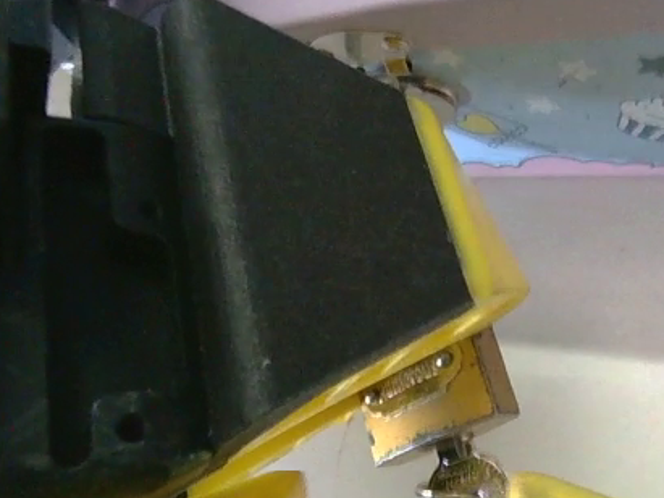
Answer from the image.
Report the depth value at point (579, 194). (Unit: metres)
0.153 m
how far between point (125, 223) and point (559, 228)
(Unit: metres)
0.114 m
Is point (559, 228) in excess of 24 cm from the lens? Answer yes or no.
no
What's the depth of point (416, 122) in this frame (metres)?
0.093 m
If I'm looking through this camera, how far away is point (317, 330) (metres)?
0.068 m
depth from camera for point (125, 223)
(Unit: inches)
2.8 in
